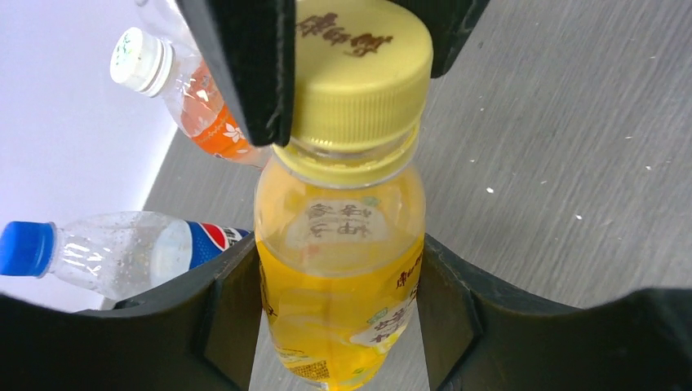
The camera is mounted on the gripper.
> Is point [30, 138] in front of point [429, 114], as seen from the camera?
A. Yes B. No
B.
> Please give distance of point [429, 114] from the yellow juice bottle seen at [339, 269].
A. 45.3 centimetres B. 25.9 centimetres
B.
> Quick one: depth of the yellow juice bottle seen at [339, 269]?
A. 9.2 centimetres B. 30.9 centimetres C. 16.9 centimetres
A.
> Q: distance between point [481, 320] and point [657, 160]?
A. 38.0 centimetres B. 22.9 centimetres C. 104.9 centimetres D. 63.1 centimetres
B.
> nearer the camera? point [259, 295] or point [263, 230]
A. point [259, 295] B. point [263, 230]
B.
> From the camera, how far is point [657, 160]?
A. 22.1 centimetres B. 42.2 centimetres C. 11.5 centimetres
A.
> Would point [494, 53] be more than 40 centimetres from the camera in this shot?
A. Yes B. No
B.
